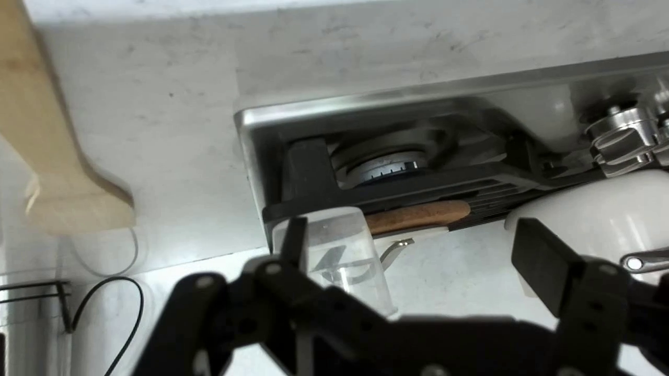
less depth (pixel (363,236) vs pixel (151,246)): Pixel (363,236)
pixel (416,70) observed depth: 19.0 cm
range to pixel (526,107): 25.5 cm
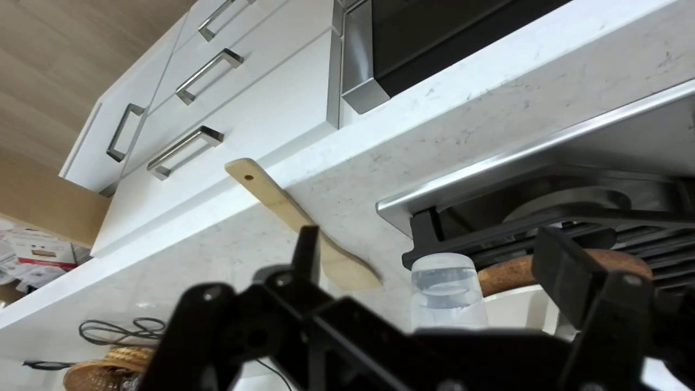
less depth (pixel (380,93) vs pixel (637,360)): Pixel (637,360)
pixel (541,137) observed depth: 30.3 cm
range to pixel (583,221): 31.0 cm
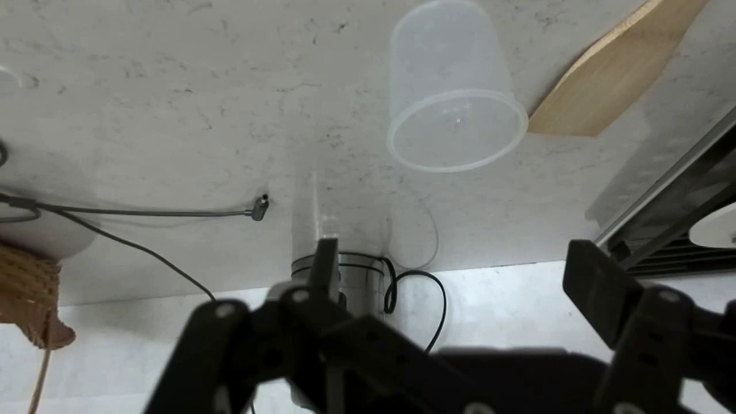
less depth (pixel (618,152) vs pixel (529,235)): Pixel (618,152)
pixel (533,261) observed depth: 66.1 cm
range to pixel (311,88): 26.3 cm
